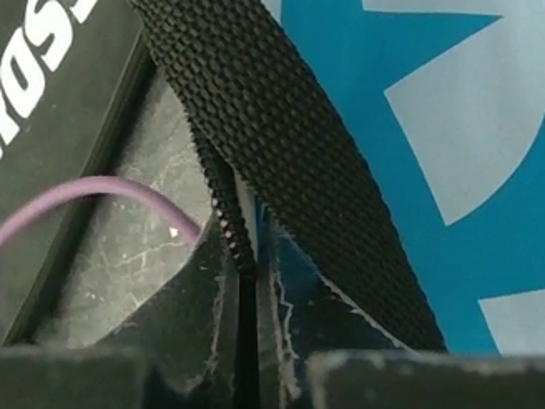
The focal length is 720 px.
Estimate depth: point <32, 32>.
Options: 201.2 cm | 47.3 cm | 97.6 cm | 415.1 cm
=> 47.3 cm
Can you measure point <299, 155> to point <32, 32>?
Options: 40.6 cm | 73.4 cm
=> 40.6 cm
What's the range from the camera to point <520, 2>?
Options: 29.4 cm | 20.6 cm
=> 20.6 cm
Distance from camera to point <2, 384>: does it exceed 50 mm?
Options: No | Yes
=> No
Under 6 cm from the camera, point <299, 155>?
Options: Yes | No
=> No
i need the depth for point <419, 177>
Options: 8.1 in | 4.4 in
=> 8.1 in
